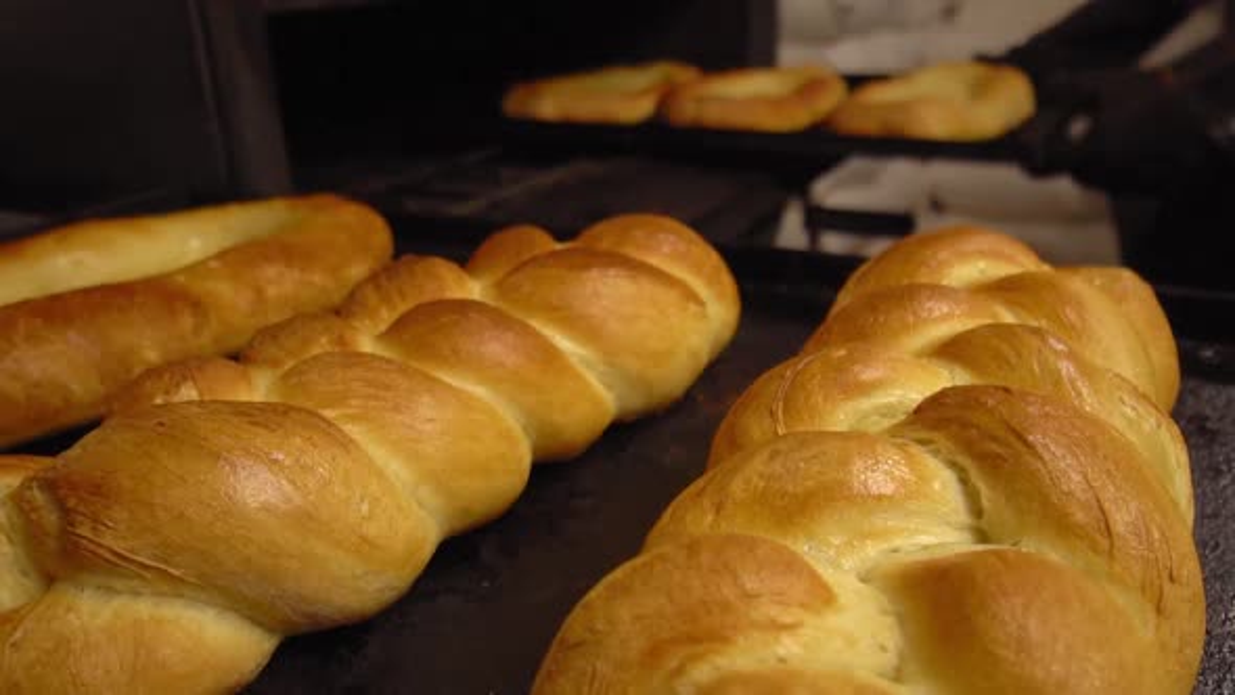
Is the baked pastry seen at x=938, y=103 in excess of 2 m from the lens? No.
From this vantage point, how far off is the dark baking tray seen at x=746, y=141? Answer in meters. 1.40 m.
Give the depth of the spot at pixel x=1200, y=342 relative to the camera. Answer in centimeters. 103 cm.
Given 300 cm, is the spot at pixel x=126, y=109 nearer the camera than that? Yes.
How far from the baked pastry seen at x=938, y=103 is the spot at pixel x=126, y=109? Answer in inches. 27 in.
